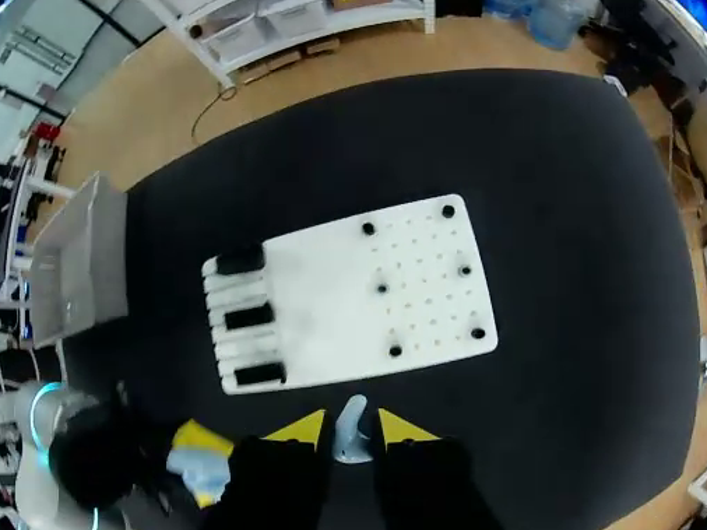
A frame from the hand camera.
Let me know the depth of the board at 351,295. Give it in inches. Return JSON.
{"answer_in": 11.2}
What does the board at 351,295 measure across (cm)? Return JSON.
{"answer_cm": 15.6}
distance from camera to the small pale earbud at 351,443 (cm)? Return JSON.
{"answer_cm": 9.7}
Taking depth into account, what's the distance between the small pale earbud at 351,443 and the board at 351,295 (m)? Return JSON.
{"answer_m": 0.196}
